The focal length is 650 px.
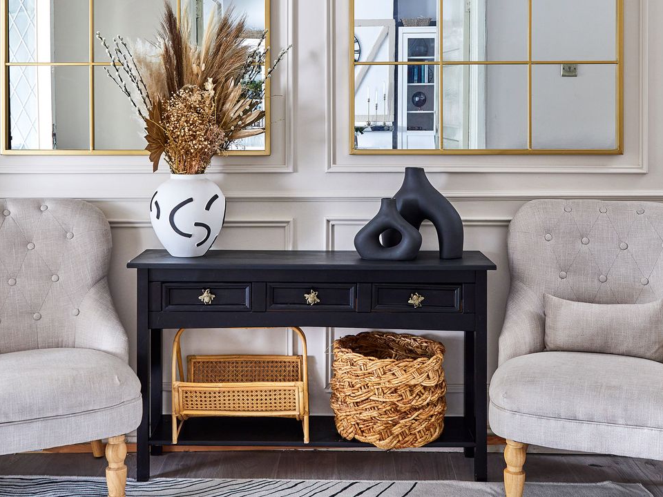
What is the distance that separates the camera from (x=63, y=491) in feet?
6.93

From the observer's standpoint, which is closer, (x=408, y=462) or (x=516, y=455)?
(x=516, y=455)

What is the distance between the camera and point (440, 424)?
7.13 ft

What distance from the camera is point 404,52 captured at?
7.92ft

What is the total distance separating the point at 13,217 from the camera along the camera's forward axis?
2.25 meters

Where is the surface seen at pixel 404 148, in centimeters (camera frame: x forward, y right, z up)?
(243, 27, 37)

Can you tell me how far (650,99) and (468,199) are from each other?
2.48ft

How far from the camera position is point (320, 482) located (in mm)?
2205

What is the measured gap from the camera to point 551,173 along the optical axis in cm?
244

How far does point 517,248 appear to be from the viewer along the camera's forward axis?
232 centimetres

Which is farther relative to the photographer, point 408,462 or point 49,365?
point 408,462

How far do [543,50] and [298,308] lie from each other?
1310mm

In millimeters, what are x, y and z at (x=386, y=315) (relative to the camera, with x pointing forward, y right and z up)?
(2115, 177, -217)

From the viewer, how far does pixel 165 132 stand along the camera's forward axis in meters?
2.17

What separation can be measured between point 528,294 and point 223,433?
115cm

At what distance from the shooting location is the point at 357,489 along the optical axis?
2.15 meters

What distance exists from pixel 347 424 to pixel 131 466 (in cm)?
80

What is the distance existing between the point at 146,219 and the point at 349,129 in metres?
0.83

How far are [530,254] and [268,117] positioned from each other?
3.49ft

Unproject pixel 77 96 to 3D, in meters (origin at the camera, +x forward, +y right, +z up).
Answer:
(2.41, -0.94, 0.56)

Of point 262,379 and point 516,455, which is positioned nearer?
point 516,455
